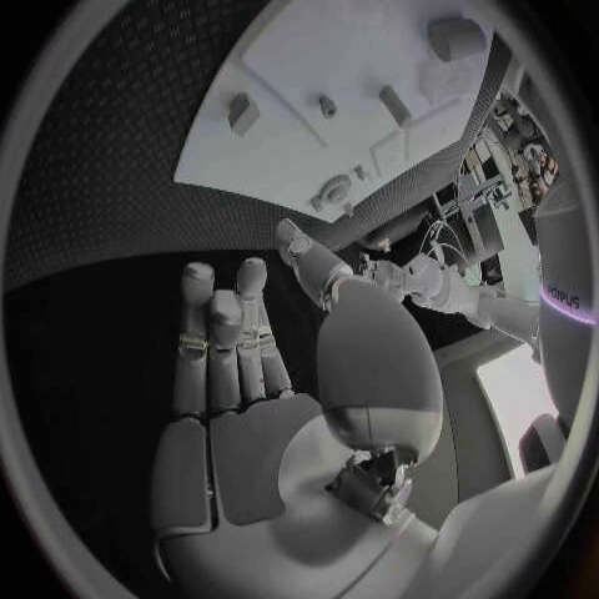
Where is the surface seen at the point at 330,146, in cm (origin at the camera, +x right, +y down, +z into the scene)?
(4.2, -14.5, 16.6)

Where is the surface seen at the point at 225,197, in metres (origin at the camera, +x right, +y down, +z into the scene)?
(-0.092, -0.107, 0.197)

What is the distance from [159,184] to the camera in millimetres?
122

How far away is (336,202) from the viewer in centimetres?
29.1

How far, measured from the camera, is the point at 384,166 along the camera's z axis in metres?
0.25

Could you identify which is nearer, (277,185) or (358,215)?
(277,185)

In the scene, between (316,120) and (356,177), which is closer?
(316,120)

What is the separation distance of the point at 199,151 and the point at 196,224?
11.1cm

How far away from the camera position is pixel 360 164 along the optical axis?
0.767 ft

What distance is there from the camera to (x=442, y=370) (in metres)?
1.96

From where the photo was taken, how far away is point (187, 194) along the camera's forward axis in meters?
0.16

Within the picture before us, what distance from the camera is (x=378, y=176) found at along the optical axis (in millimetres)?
289

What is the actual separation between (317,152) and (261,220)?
5.73 inches

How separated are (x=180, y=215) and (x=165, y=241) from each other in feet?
0.17

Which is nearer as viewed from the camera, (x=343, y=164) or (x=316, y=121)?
(x=316, y=121)

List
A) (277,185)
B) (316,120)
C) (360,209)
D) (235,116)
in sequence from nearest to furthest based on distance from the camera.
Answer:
(235,116), (316,120), (277,185), (360,209)

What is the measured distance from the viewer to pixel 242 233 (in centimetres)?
30.7

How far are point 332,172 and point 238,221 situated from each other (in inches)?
6.52

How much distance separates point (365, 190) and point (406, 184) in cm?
17.3

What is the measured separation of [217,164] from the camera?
14.1cm

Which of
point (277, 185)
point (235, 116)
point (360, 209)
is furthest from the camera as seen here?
point (360, 209)

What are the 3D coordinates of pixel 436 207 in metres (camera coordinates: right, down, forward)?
(1.080, -0.559, 0.947)

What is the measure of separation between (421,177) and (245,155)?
19.41 inches
